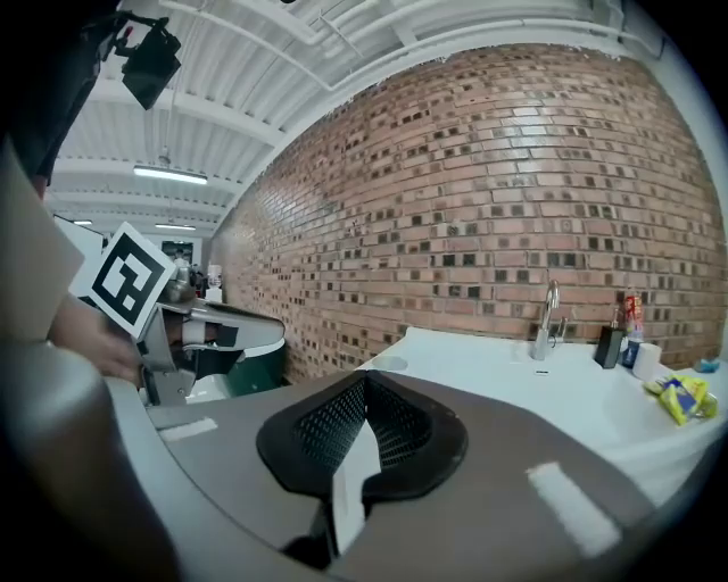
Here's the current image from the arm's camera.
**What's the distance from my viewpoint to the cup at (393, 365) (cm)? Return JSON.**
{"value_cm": 33.1}

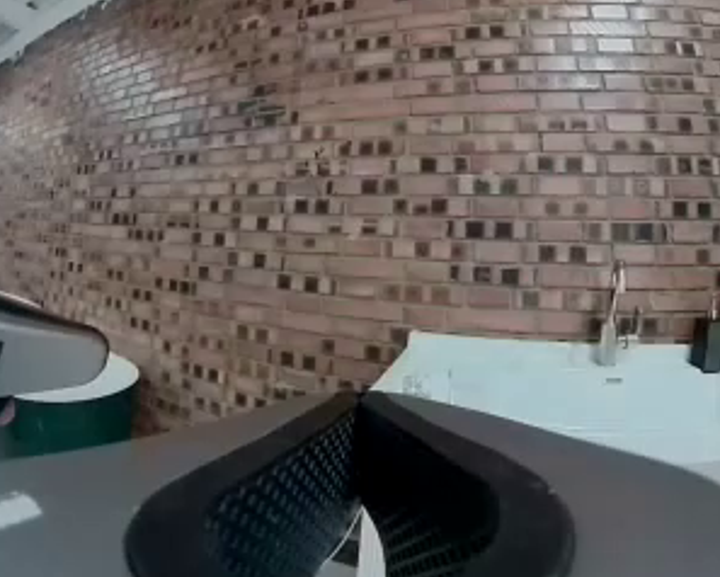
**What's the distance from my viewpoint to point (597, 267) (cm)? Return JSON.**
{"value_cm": 86.3}

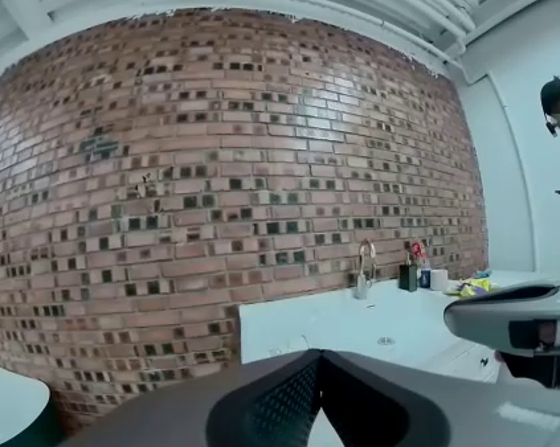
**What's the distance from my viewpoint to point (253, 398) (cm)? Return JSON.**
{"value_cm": 5.1}

